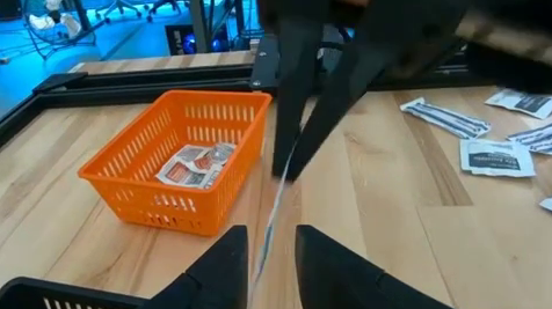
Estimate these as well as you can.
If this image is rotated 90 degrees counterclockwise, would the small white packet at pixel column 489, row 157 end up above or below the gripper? above
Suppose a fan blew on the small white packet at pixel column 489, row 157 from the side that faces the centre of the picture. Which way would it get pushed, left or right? right
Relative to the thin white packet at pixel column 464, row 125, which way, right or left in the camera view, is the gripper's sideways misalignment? left
